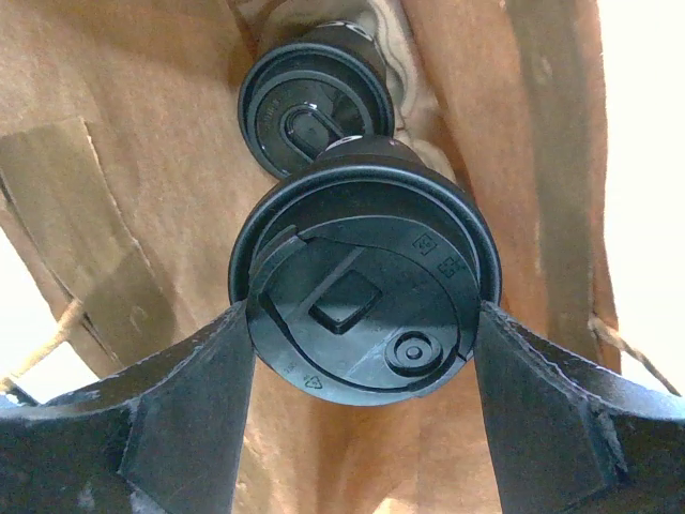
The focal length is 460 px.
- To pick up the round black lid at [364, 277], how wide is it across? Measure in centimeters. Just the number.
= 7.9
